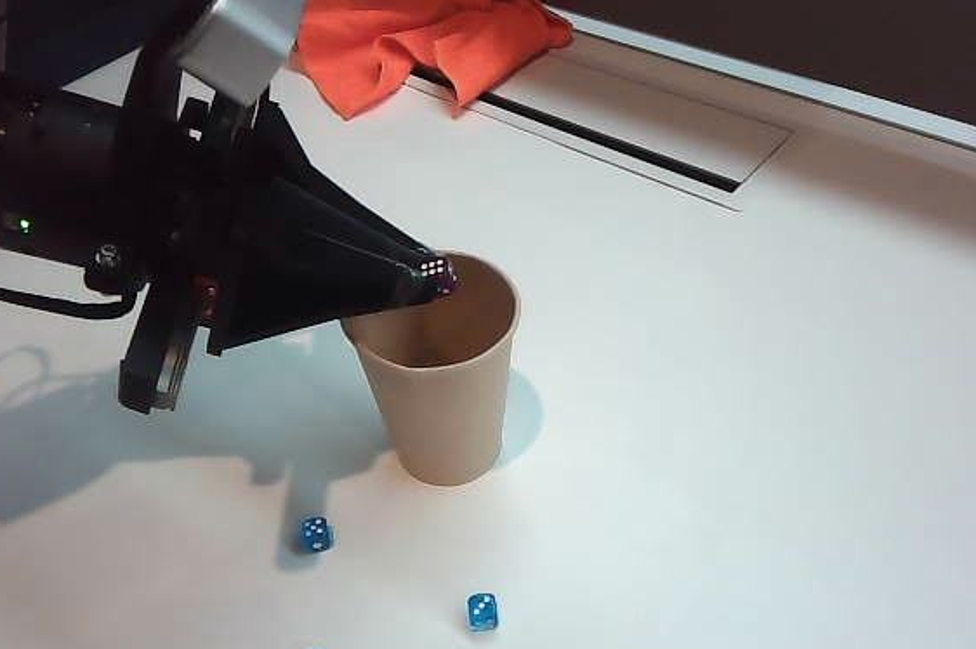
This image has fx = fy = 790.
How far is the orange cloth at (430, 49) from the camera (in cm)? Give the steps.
Real span: about 22.2 cm
Edge pixels: (301, 57), (567, 42)
Apparent span = sqrt((567 - 301)^2 + (57 - 42)^2) = 266 px
Depth = focal length * real span / apparent span = 790 * 22.2 / 266 = 65.9 cm
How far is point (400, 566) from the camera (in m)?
0.352
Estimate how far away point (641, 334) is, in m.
0.442
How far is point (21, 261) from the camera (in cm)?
51.4
